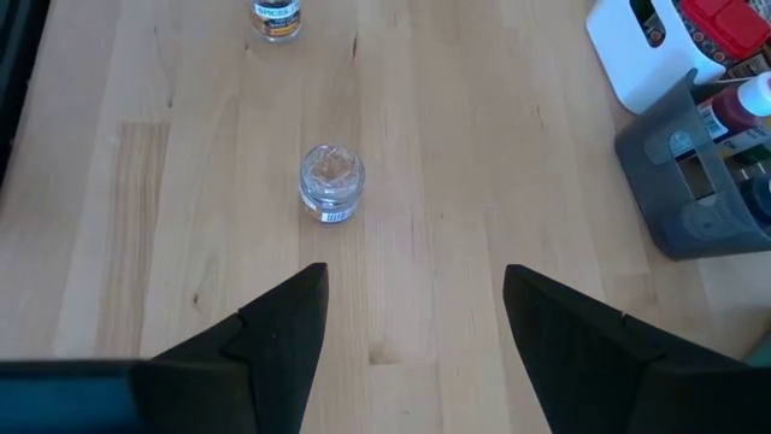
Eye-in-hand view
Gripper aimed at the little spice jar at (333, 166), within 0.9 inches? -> No.
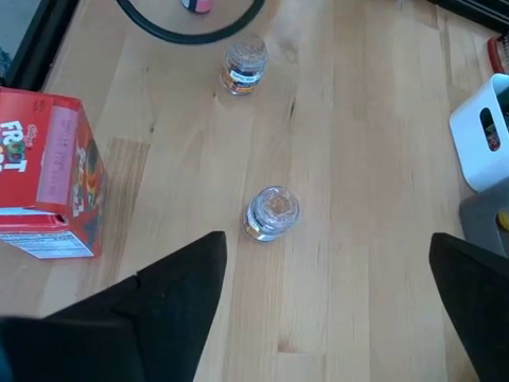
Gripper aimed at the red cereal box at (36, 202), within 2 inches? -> No.
